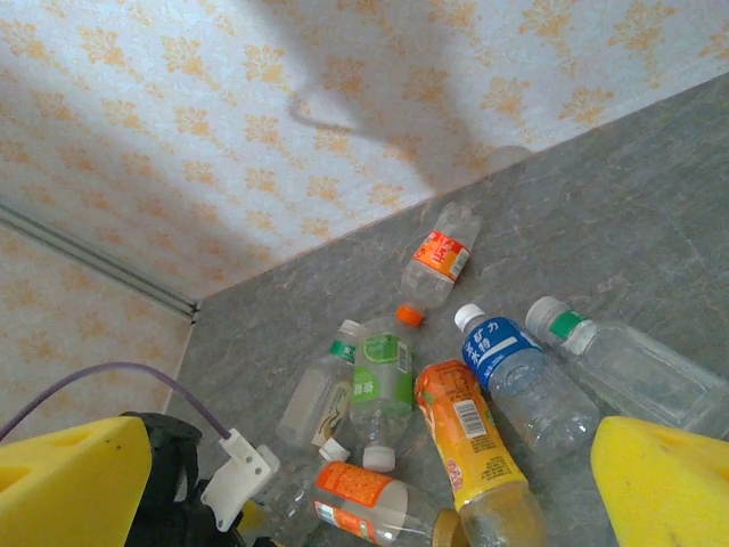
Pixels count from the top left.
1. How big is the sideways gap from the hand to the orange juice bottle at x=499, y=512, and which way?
right 101 millimeters
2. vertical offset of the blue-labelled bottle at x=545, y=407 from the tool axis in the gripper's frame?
down 185 millimeters
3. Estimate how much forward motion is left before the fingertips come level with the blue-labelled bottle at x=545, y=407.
206 millimeters
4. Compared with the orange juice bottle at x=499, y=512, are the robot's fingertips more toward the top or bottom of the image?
top
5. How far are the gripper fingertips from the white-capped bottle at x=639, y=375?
329 millimeters
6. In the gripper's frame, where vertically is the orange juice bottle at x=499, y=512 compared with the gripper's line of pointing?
down 248 millimeters
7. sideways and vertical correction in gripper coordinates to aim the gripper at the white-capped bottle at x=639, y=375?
right 209 millimeters; down 151 millimeters
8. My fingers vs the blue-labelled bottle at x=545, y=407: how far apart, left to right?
right 142 millimeters
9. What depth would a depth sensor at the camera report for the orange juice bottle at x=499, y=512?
344 millimeters
